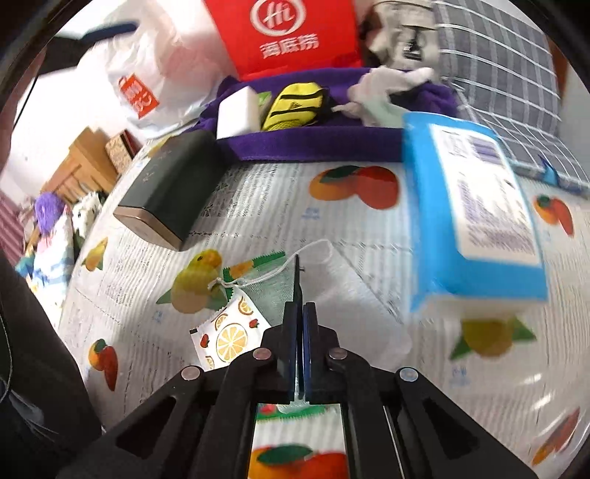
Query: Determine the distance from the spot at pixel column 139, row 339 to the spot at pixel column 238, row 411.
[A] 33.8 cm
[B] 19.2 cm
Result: B
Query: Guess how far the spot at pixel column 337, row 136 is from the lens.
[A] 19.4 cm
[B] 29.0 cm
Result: A
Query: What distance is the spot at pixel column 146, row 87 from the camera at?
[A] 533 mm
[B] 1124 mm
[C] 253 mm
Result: C
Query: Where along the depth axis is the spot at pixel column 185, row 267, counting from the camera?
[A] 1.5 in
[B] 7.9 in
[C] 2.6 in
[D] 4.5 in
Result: B
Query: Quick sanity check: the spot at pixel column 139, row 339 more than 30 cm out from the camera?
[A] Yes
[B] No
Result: B
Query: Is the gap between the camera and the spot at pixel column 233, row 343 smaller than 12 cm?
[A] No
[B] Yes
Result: A
